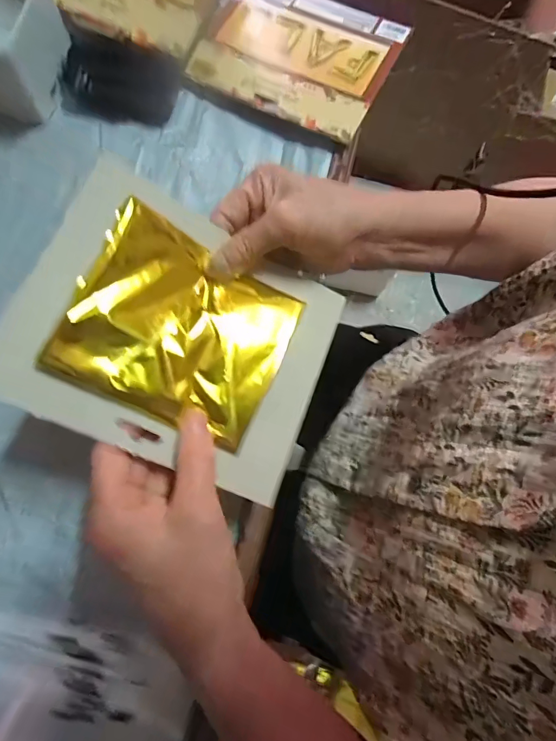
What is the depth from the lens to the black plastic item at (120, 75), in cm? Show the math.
Opposite edges: (62, 68), (178, 96)
Physical size across the line of sight ≈ 11.8 cm
Size in the image = √((178 - 62)² + (96 - 68)²) = 119 px
Focal length ≈ 420 px
Distance = focal length · physical size / size in the image = 420 · 11.8 / 119 = 41.6 cm
